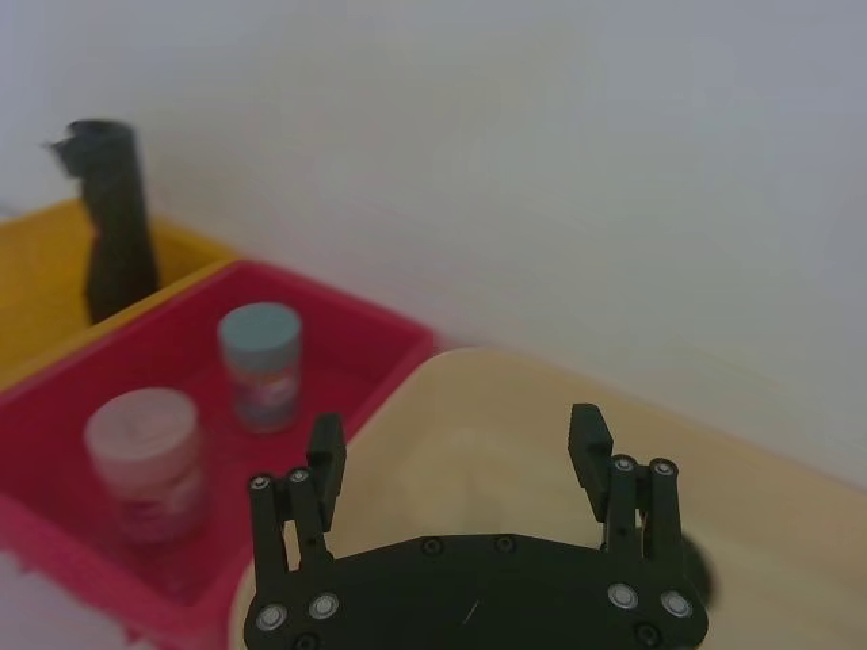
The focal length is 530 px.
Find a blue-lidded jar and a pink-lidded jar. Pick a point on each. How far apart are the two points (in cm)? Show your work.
Blue-lidded jar: pixel (260, 335), depth ≈ 32.9 cm
Pink-lidded jar: pixel (142, 436), depth ≈ 25.6 cm
Gap across the image ≈ 5.9 cm
Depth gap = 32.9 - 25.6 = 7.3 cm
Straight-line distance = sqrt(gap across the image^2 + depth gap^2) = sqrt(5.9^2 + 7.3^2) = 9.4 cm
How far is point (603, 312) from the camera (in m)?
0.322
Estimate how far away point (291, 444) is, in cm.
36.2
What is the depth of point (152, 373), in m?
0.362
